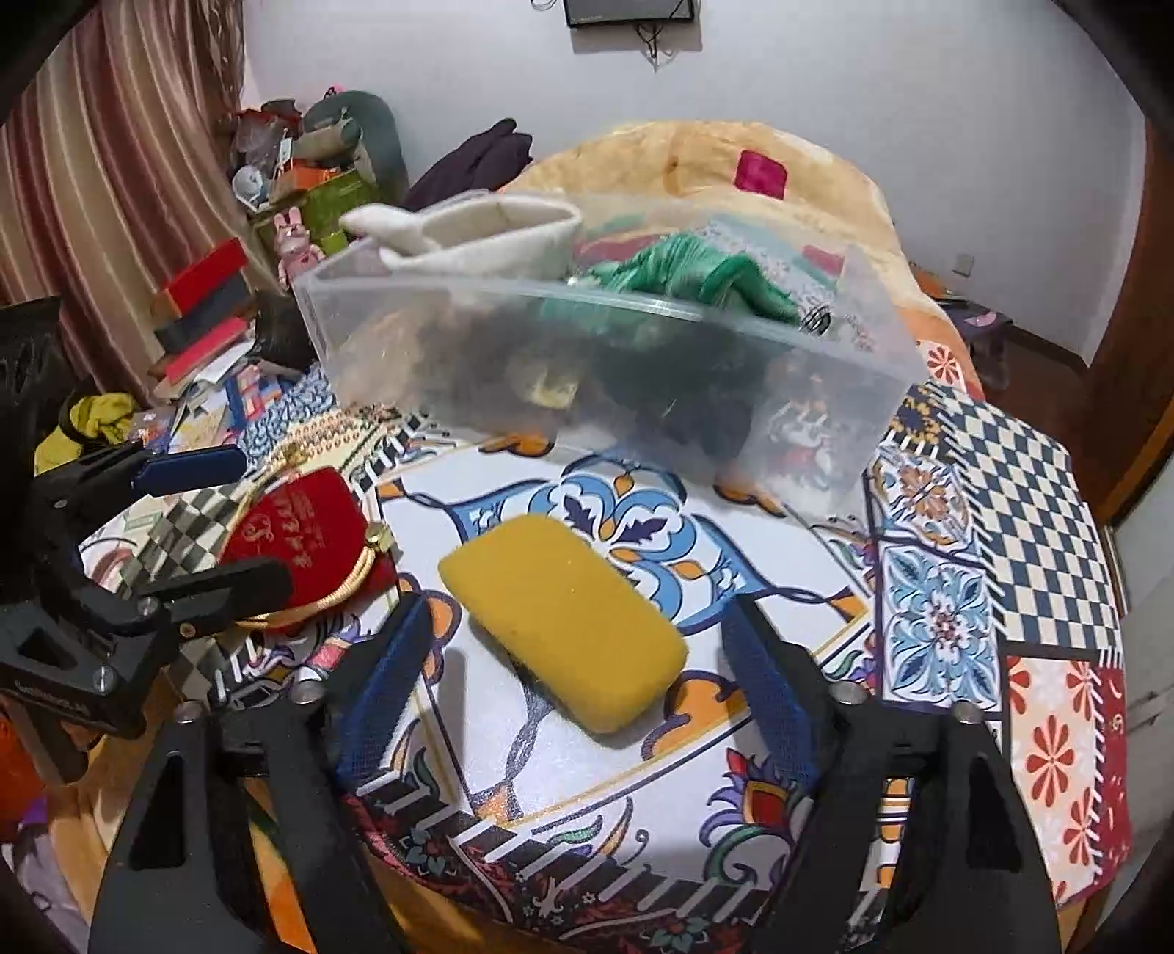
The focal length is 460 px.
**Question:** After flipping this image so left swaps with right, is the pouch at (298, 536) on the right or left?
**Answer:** right

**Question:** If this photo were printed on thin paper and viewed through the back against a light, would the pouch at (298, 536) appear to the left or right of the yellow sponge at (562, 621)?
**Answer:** right

